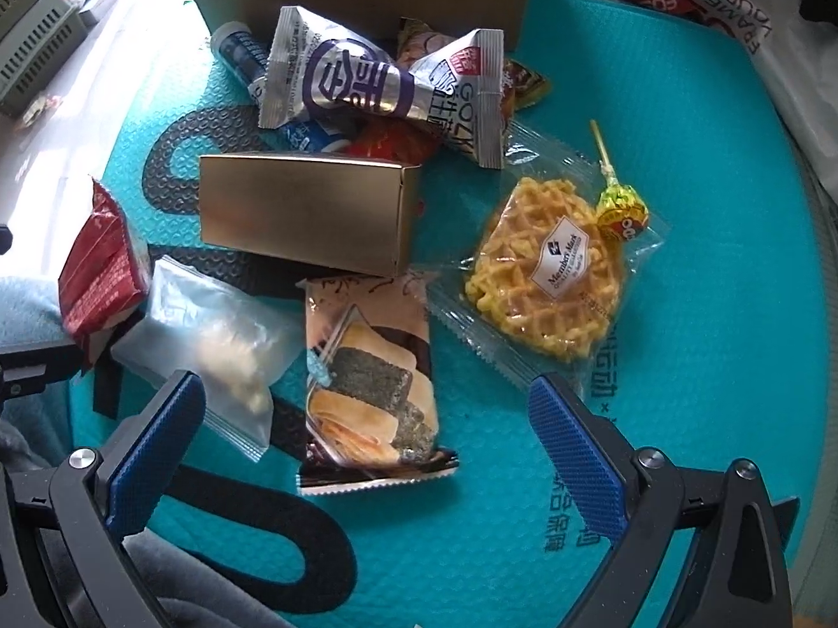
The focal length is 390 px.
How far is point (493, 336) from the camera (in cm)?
16.4
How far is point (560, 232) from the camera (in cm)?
16.2
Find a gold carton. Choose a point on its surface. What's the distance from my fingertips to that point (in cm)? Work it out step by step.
Where the fingertips would meet: pixel (371, 367), depth ≈ 12.9 cm
Gold carton: pixel (305, 214), depth ≈ 15.6 cm
Forward = object depth - fingertip depth = 15.6 - 12.9 = 2.7 cm
Right of the fingertips ≈ -2.6 cm
Down from the fingertips ≈ -5.5 cm
Straight-line distance = √(forward² + right² + down²) = √(2.7² + (-2.6)² + (-5.5)²) = 6.7 cm
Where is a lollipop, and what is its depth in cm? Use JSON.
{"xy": [621, 214], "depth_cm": 14.8}
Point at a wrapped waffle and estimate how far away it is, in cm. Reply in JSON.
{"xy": [547, 277], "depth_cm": 15.2}
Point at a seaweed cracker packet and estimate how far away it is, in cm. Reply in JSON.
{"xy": [369, 379], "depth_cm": 15.7}
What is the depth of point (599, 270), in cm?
15.9
